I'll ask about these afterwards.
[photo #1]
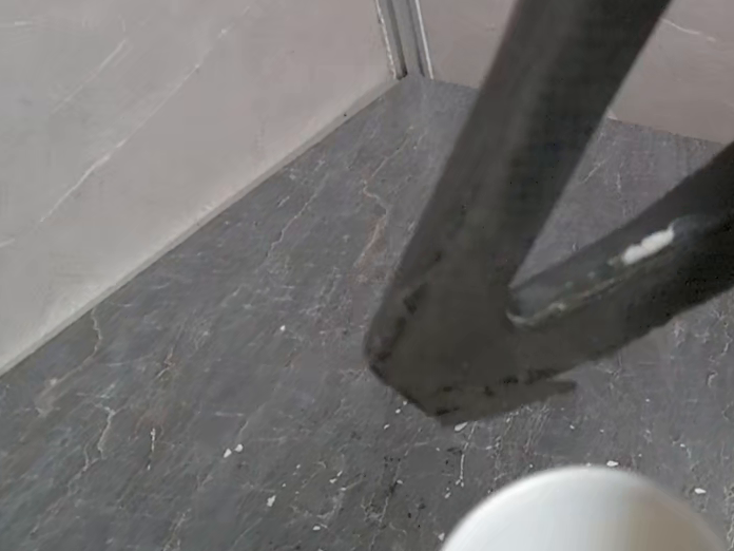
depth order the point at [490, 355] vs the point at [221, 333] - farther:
the point at [221, 333]
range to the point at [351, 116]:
82cm
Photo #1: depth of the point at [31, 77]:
63cm
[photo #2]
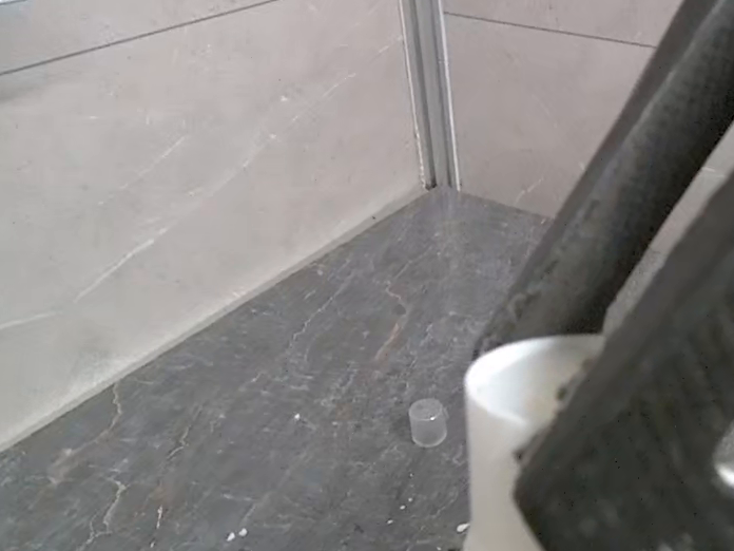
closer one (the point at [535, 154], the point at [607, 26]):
the point at [607, 26]
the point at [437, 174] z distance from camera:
94cm
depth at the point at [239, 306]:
74cm
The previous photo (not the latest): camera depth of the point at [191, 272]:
67cm
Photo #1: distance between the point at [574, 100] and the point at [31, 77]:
63cm
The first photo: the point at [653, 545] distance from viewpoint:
5cm
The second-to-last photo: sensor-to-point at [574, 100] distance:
6cm
